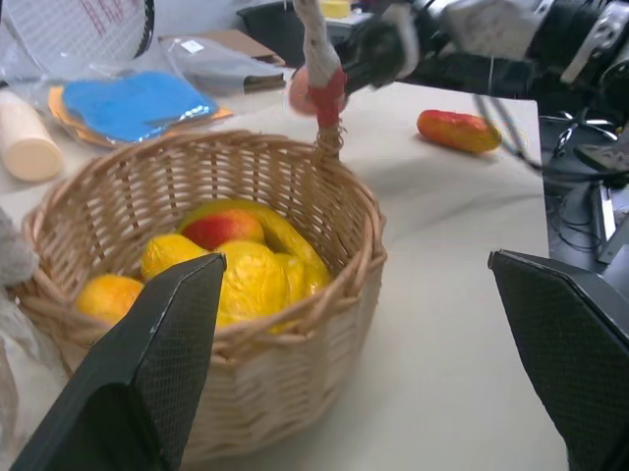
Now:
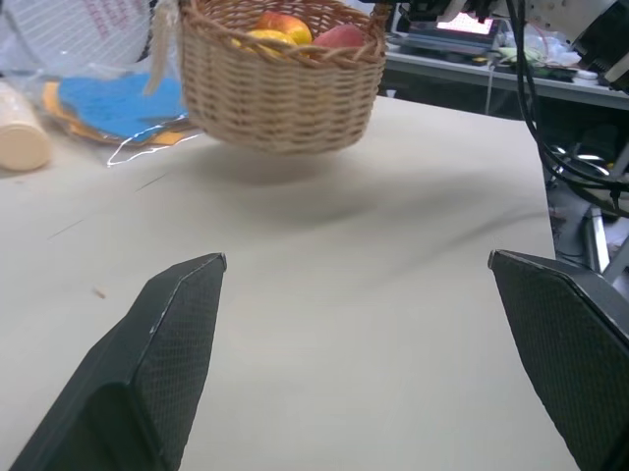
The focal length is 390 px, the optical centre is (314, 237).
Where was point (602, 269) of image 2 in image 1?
[608, 237]
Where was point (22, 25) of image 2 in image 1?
[21, 30]
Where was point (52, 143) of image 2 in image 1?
[62, 151]
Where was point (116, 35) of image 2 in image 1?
[113, 31]
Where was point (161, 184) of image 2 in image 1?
hidden
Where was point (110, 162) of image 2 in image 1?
hidden
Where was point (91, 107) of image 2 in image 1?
[96, 112]
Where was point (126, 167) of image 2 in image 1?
hidden
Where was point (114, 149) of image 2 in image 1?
hidden
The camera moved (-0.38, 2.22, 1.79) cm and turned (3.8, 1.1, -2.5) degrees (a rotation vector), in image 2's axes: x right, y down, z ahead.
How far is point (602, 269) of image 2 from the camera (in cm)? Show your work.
Match in image 1: (608, 237)
Lens distortion: small
With the camera's turn undone = (608, 237) rotated by (-3.8, -1.1, 2.5) degrees = (597, 275)
Parallax in y = 275 - 269 = 6 px, too small to triangulate
Depth by eye: about 130.0 cm
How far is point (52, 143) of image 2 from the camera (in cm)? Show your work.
Match in image 1: (62, 151)
Lens distortion: small
With the camera's turn undone = (62, 151) rotated by (-3.8, -1.1, 2.5) degrees = (58, 166)
Parallax in y = 166 - 143 = 23 px
Pixels from centre = 166 - 237 = -71 px
Depth = (focal length * move down - pixels from centre * move ahead) / parallax = (390 * 2.22 - (-71) * 1.79) / 23 = (865.8 - (-127.09)) / 23 = 992.89 / 23 = 43.2 cm
